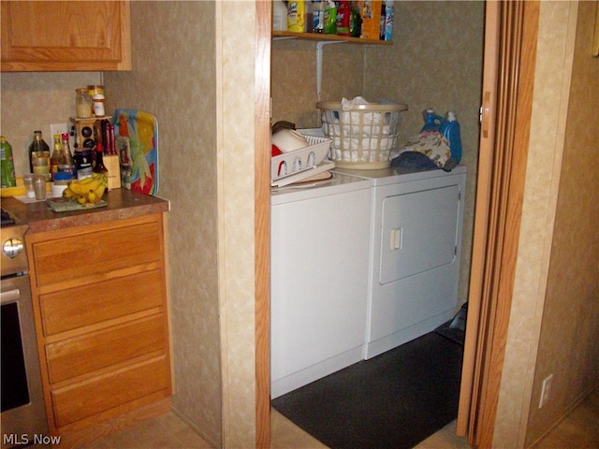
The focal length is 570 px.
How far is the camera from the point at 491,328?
1.96 m

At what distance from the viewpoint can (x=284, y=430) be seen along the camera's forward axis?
7.43ft

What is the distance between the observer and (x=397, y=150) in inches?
122

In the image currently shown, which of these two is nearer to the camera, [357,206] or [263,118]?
[263,118]

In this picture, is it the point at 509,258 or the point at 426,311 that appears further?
the point at 426,311

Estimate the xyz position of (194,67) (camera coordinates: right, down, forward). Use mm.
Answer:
(-338, -504, 1822)

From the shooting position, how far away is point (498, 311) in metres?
1.93

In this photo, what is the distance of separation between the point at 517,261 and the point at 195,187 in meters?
1.12

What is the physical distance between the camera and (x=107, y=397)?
2.15 metres

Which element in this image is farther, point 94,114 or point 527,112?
point 94,114

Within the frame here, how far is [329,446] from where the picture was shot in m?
2.17

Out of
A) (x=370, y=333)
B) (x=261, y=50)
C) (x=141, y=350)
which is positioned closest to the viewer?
(x=261, y=50)

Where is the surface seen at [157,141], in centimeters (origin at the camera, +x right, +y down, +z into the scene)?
(-52, -31, 210)

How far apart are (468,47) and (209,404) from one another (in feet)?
6.98

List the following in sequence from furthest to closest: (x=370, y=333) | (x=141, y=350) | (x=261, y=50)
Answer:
(x=370, y=333) → (x=141, y=350) → (x=261, y=50)

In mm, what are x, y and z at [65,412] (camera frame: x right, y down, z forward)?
(-843, 677, 2047)

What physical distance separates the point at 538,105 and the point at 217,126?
1.02 metres

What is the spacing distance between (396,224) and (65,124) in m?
1.55

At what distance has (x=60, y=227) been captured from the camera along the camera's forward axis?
6.22 feet

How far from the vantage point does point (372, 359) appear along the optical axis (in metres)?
2.82

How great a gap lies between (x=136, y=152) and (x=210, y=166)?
21.8 inches

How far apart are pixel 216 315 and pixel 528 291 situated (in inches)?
42.6

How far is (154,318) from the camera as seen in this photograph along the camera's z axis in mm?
2215
